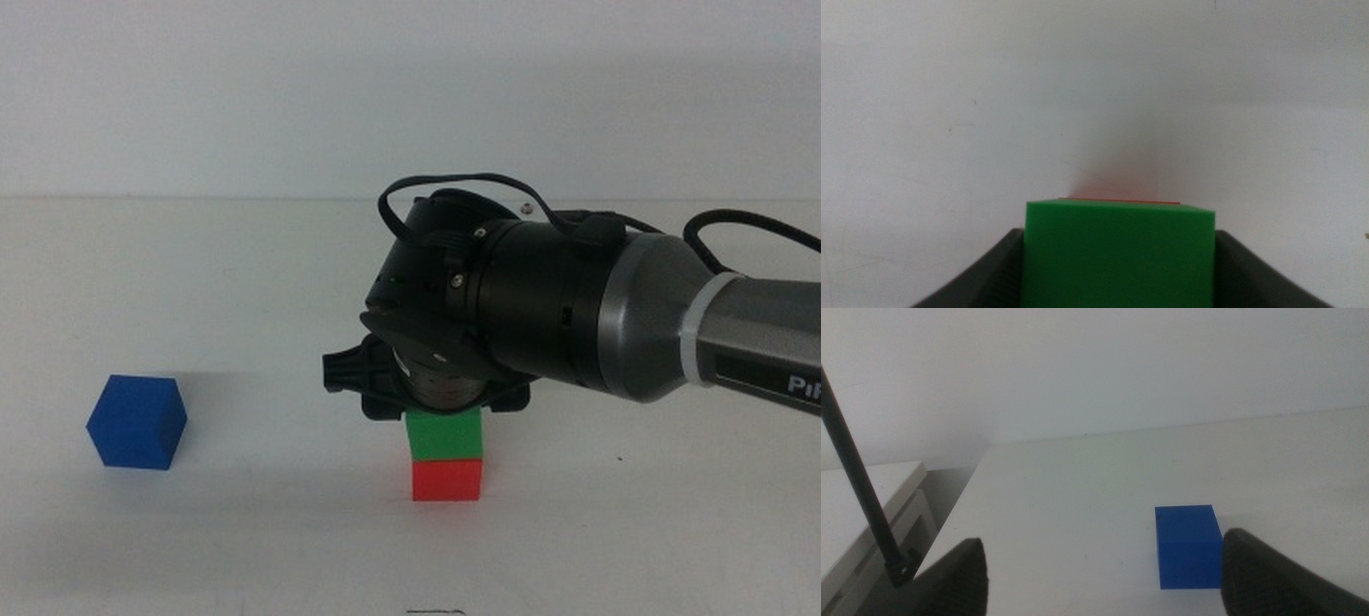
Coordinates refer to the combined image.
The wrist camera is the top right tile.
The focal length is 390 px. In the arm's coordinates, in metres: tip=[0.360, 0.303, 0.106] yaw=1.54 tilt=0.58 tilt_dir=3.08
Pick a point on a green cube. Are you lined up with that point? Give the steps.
Green cube: at (1119, 256)
Spot straight below the gripper: (1113, 260)
Gap right in the image ≈ 0.001 m
Gap up in the image ≈ 0.001 m
Image right, in the arm's axes = (cos(yaw), sin(yaw)) = (cos(1.54), sin(1.54)) = (0.031, 1.000)
Image up, in the arm's axes = (-sin(yaw), cos(yaw)) = (-1.000, 0.031)
Move = gap right · image right + gap up · image up = 0.001 · (0.031, 1.000) + 0.001 · (-1.000, 0.031) = (-0.001, 0.001) m
New position = tip + move = (0.360, 0.303) + (-0.001, 0.001) = (0.359, 0.304) m
Length of the move = √((-0.001)² + 0.001²) = 0.001 m
Lined up (within 0.02 m)? 0.001 < 0.02, so yes
